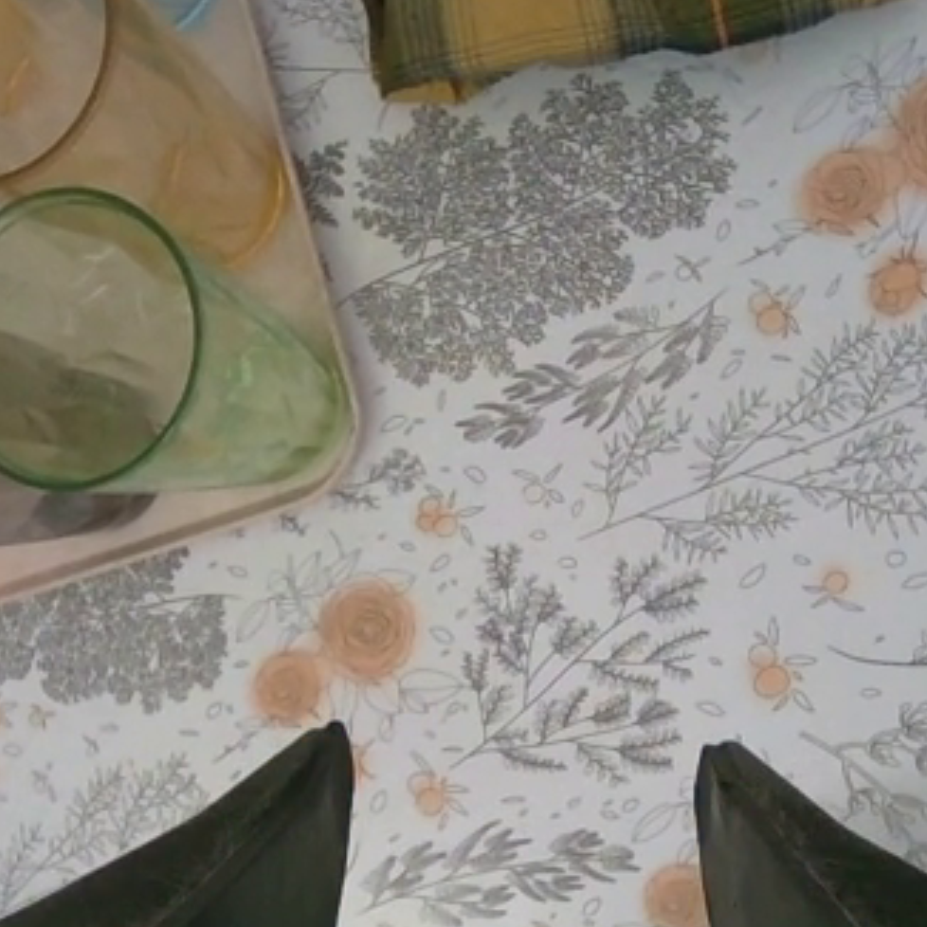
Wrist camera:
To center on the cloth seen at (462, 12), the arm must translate left.
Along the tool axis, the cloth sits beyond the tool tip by 329 mm.
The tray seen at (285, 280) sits 438 mm from the camera.
